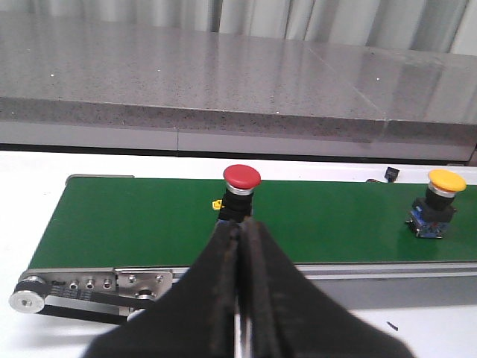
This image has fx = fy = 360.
the red-capped button at (242, 177) est. width (millimeters) = 37
